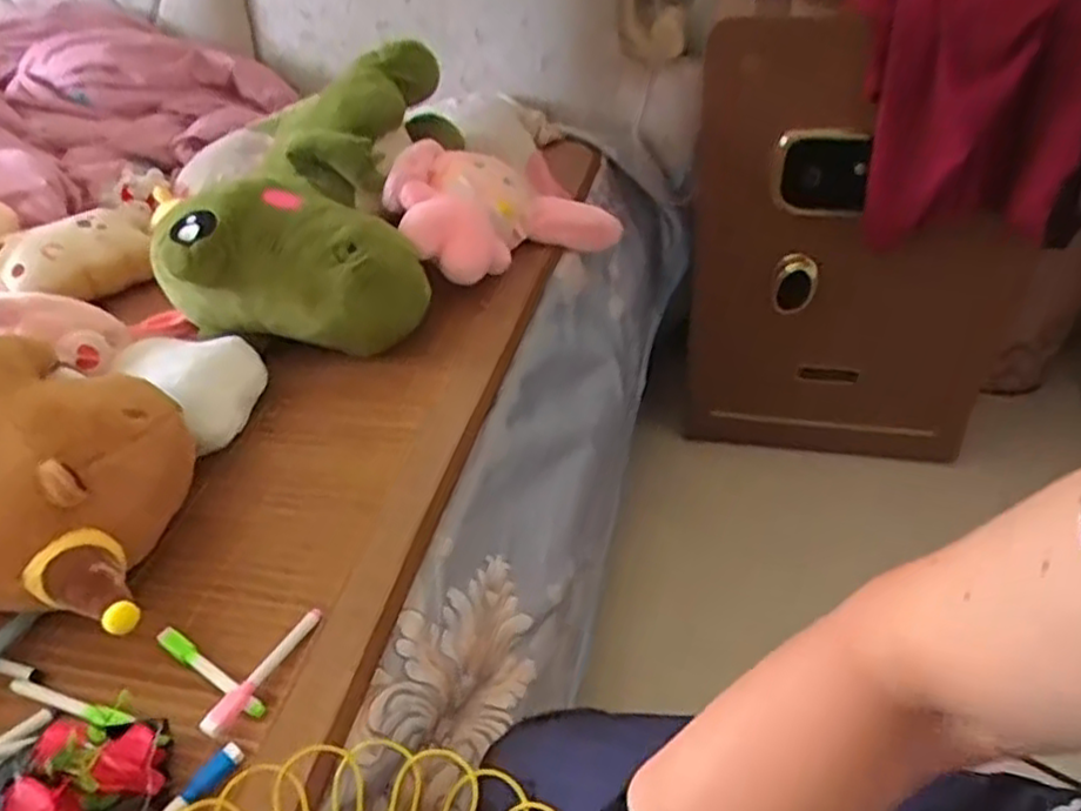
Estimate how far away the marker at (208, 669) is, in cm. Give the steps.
Edges: (161, 631), (262, 717)
Real span across the view ~ 9.6 cm
Span in pixels = sqrt((262 - 161)**2 + (717 - 631)**2) = 133 px
Focal length ~ 810 px
Distance from the camera = focal length * real span / span in pixels = 810 * 9.6 / 133 = 58.5 cm
